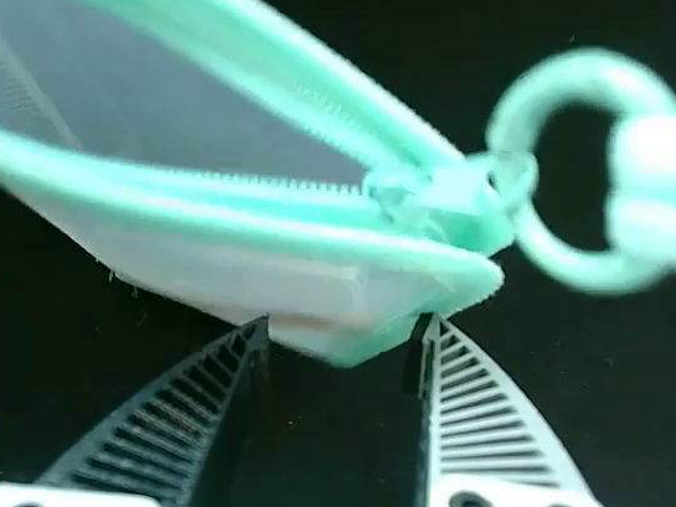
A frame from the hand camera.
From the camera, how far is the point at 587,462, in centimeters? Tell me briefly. The z-distance from the camera to the point at 587,462 is 33.4 centimeters.
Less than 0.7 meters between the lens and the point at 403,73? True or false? True.
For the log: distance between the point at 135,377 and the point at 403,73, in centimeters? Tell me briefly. Measured in 3D, the distance from the point at 135,377 to the point at 403,73 is 21.9 centimeters.
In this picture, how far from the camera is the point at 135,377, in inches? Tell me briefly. Measured from the camera, the point at 135,377 is 10.3 inches away.
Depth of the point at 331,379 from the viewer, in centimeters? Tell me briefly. Along the camera's viewing axis, the point at 331,379 is 29.6 centimeters out.
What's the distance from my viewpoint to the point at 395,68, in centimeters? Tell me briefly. The z-distance from the camera to the point at 395,68 is 32.5 centimeters.
